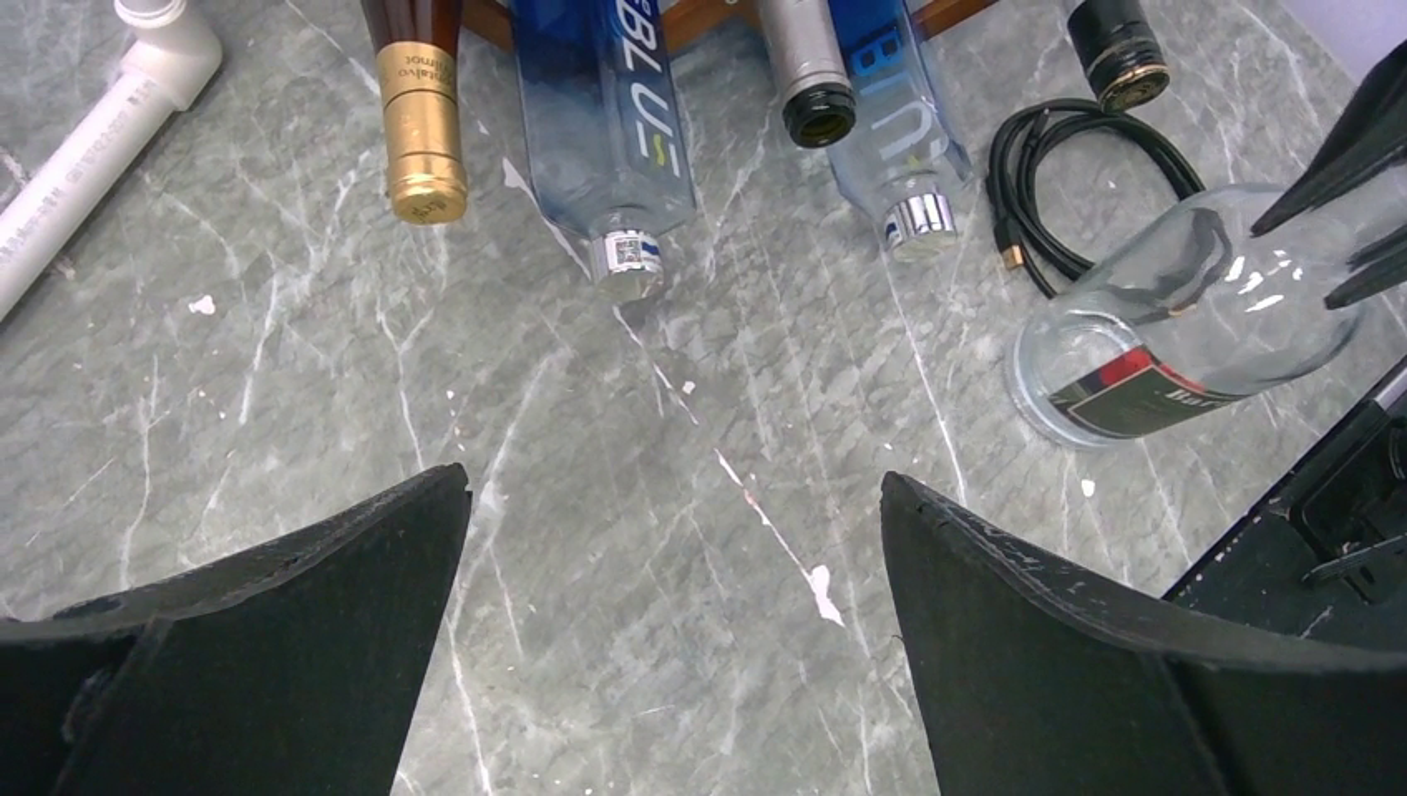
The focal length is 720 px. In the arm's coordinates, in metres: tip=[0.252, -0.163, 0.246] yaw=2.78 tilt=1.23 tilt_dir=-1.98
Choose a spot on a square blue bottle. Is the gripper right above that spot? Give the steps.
Square blue bottle: pixel (608, 116)
Going straight down, the gripper lands at: (621, 585)
Error right in the picture ~ -0.021 m
Error up in the picture ~ 0.197 m
Picture right, in the arm's axes = (cos(yaw), sin(yaw)) = (cos(2.78), sin(2.78)) = (-0.935, 0.354)
Picture up, in the arm's axes = (-sin(yaw), cos(yaw)) = (-0.354, -0.935)
Move = error right * picture right + error up * picture up = -0.021 * (-0.935, 0.354) + 0.197 * (-0.354, -0.935) = (-0.050, -0.192) m
Goal = tip + move = (0.252, -0.163) + (-0.050, -0.192) = (0.202, -0.355) m
Distance to move = sqrt((-0.050)**2 + (-0.192)**2) = 0.198 m
Lined up (within 0.02 m)? 0.198 >= 0.02, so no
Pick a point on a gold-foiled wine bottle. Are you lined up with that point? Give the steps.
Gold-foiled wine bottle: pixel (423, 141)
Going straight down, the gripper lands at: (621, 585)
Error right in the picture ~ -0.087 m
Error up in the picture ~ 0.146 m
Picture right, in the arm's axes = (cos(yaw), sin(yaw)) = (cos(2.78), sin(2.78)) = (-0.935, 0.354)
Picture up, in the arm's axes = (-sin(yaw), cos(yaw)) = (-0.354, -0.935)
Move = error right * picture right + error up * picture up = -0.087 * (-0.935, 0.354) + 0.146 * (-0.354, -0.935) = (0.030, -0.167) m
Goal = tip + move = (0.252, -0.163) + (0.030, -0.167) = (0.282, -0.330) m
Distance to move = sqrt(0.030**2 + (-0.167)**2) = 0.170 m
Lined up (within 0.02 m)? 0.170 >= 0.02, so no
